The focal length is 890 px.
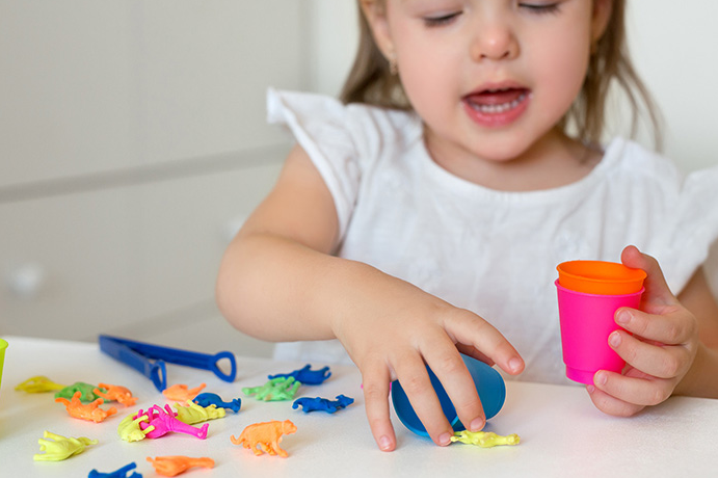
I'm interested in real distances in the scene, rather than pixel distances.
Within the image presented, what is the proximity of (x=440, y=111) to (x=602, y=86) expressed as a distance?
0.34 metres

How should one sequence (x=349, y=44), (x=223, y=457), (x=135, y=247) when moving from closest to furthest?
(x=223, y=457)
(x=135, y=247)
(x=349, y=44)

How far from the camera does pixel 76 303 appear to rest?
1736 mm

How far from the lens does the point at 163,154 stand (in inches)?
76.0

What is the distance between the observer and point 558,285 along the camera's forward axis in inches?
24.5

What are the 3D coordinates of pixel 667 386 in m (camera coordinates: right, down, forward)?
(0.22, 0.11, 0.64)

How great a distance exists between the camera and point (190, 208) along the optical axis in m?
2.02

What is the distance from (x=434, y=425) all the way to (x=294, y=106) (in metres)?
0.67

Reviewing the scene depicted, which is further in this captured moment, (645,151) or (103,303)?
(103,303)

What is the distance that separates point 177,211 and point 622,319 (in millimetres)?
1505

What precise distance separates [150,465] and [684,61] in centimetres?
169

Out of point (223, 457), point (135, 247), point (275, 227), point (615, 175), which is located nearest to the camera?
point (223, 457)

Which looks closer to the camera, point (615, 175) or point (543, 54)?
point (543, 54)

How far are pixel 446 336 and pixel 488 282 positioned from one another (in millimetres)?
538

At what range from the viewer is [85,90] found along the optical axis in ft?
5.59

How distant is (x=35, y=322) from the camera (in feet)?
5.44

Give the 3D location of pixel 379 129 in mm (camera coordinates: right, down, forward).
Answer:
(28, -150, 1215)

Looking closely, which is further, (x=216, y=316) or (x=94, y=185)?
(x=216, y=316)

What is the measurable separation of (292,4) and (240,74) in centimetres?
29

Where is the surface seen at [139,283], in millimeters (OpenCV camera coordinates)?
(-462, 93, 1892)

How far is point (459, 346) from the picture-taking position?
0.64 metres

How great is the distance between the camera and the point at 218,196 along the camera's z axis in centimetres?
210

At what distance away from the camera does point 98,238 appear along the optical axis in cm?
178
